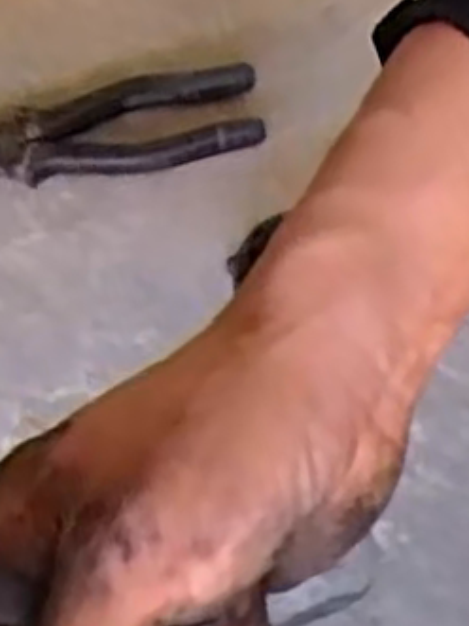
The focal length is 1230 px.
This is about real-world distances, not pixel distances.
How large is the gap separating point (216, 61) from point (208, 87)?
1.21 inches

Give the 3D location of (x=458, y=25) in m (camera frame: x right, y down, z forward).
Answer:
(0.059, -0.076, 0.316)

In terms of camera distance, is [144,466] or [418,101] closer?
[144,466]

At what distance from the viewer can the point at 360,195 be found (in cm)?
29.6

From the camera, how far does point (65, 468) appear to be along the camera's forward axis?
279 mm

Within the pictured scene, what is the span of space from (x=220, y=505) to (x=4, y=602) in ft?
0.21

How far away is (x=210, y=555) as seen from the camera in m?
0.26

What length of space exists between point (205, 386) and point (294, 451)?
2.4 cm

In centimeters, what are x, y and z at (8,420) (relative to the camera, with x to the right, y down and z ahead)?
(-10.7, 5.0, 60.5)

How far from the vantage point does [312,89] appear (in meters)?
0.68

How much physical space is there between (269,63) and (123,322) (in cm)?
17.5

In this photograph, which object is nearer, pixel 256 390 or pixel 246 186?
pixel 256 390

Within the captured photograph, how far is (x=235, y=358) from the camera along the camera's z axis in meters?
0.28

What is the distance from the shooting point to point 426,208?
0.30 metres

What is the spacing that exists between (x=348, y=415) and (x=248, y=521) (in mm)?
38

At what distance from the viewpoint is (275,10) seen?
2.311ft

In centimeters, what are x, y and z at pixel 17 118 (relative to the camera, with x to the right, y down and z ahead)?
(-11.6, -10.5, 66.4)

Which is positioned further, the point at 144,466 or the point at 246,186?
the point at 246,186

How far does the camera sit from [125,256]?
641 mm

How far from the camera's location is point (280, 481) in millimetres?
269

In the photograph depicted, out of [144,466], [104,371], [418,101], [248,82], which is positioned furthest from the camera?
[248,82]

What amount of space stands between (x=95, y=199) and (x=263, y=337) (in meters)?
0.39

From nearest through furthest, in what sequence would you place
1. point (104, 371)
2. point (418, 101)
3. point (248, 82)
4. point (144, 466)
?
point (144, 466)
point (418, 101)
point (104, 371)
point (248, 82)
